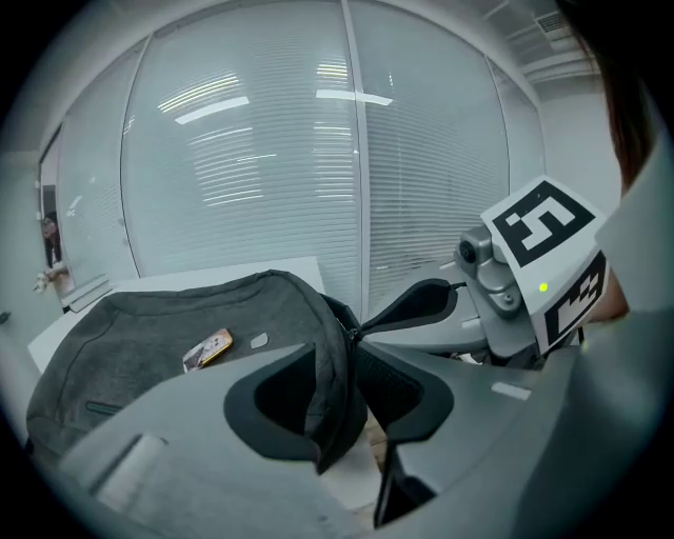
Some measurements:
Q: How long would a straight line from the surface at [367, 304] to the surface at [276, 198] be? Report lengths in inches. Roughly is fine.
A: Somewhere around 24 in.
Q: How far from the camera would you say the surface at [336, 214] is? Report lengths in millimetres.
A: Approximately 604 mm.
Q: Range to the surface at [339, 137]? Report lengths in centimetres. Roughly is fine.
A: Around 50 cm.
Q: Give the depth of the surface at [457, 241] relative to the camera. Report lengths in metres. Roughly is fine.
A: The depth is 0.76 m.
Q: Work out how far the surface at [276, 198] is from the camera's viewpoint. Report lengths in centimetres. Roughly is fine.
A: It's 54 cm away.
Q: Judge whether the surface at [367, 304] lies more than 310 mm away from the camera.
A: Yes.
